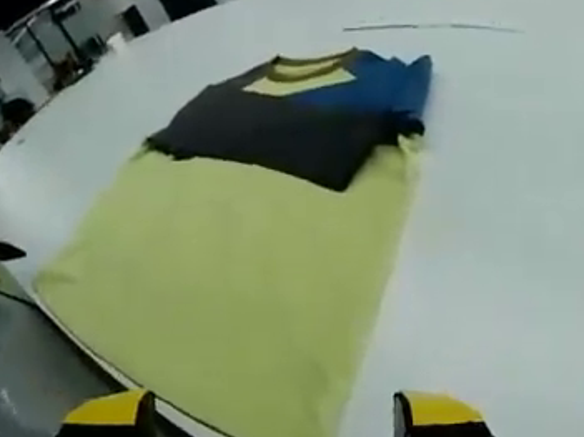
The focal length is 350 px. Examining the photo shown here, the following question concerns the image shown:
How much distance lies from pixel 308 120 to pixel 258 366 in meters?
0.24

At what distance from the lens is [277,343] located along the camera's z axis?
0.20 meters

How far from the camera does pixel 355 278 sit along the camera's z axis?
0.698ft

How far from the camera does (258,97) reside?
428 mm

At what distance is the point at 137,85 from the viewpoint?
0.74m

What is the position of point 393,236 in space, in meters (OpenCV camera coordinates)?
(0.066, 0.011, 0.224)

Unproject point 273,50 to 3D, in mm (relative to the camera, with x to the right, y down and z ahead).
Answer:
(-28, -288, 555)

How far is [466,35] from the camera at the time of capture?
39.5 centimetres

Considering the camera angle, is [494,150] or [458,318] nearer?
[458,318]

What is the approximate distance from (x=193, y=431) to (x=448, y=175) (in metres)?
0.25

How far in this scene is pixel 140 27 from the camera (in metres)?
3.07

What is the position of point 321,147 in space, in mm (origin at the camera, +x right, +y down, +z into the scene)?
(26, -63, 303)

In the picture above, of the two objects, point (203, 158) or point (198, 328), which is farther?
point (203, 158)

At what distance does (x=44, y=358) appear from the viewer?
10.20 inches

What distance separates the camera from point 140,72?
835 millimetres

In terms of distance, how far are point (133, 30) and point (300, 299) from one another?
399.9 cm

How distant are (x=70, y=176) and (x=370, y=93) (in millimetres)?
492

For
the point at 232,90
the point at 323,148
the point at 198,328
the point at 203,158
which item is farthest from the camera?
the point at 232,90

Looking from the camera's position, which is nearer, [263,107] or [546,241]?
[546,241]

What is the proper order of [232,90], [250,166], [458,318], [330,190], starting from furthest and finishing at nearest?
[232,90] → [250,166] → [330,190] → [458,318]

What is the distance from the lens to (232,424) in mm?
172

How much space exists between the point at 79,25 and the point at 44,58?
87.1cm
